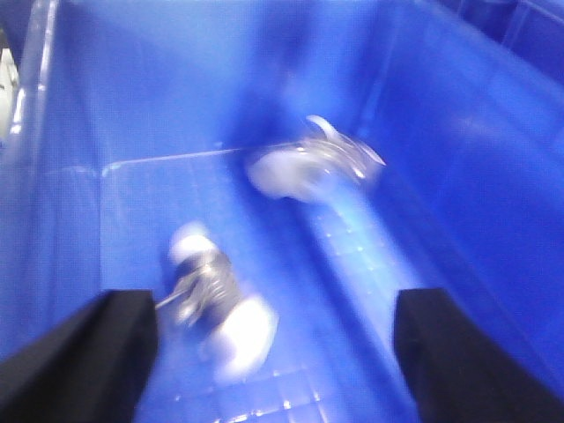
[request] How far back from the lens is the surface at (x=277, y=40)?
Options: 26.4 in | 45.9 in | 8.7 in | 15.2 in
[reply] 15.2 in
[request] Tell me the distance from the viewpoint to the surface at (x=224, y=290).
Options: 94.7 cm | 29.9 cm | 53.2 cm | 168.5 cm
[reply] 29.9 cm
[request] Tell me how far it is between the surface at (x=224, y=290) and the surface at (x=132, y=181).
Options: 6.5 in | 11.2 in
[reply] 6.5 in
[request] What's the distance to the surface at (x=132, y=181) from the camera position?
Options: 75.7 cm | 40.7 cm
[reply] 40.7 cm
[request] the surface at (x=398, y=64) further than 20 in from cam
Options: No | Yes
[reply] No
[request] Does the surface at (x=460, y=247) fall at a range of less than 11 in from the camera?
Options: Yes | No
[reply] No
